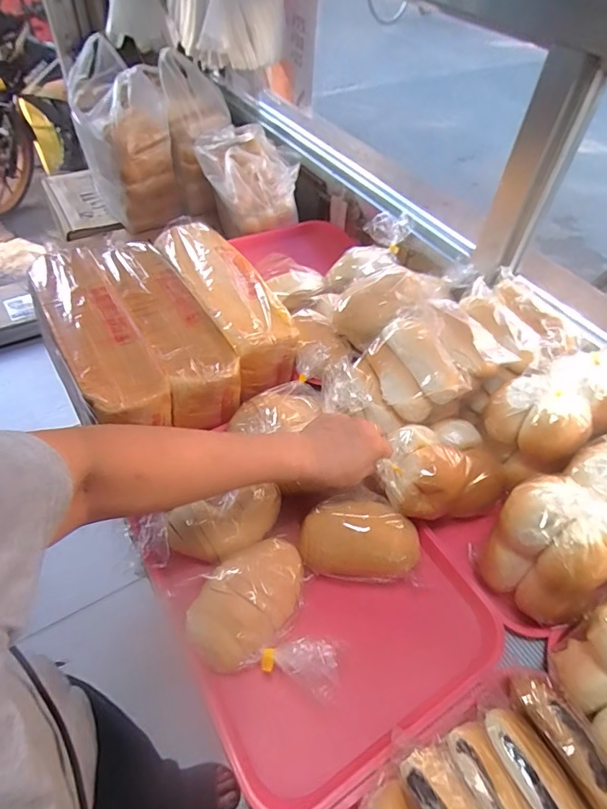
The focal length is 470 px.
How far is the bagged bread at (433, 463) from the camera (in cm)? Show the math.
Opposite edges: (377, 472), (504, 472)
Real size: about 15.2 cm
Apparent size = 504 - 377 = 127 px
Depth = focal length * real size / apparent size = 470 * 15.2 / 127 = 56.3 cm
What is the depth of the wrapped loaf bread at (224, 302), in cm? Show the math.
Opposite edges: (185, 219), (280, 384)
Real size: about 29.5 cm
Apparent size = sqrt((280 - 185)^2 + (384 - 219)^2) = 190 px
Depth = focal length * real size / apparent size = 470 * 29.5 / 190 = 73.0 cm
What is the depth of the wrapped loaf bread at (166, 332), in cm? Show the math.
Opposite edges: (138, 242), (220, 425)
Real size: about 29.3 cm
Apparent size = sqrt((220 - 138)^2 + (425 - 242)^2) = 201 px
Depth = focal length * real size / apparent size = 470 * 29.3 / 201 = 68.5 cm
